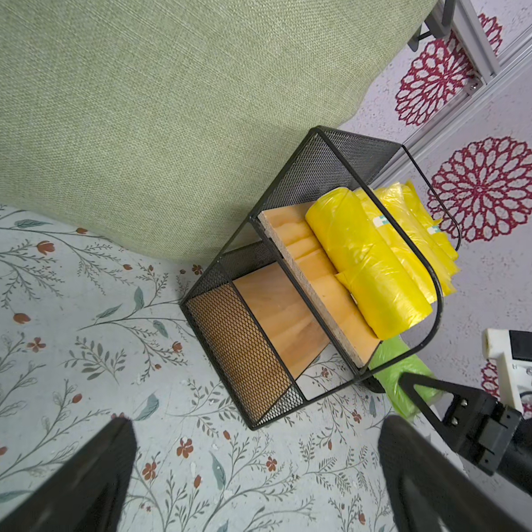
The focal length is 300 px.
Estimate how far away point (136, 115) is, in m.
0.220
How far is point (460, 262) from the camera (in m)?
0.654
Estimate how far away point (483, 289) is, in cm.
61.6
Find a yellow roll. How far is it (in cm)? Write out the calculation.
Location: (390, 300)
Endpoints: (320, 198), (408, 328)
Size in the image = √((408 - 320)² + (328 - 198)²) = 157 px
Real size ≈ 13.2 cm
Distance from the camera = focal length × real size / size in the image = 300 × 13.2 / 157 = 25.2 cm
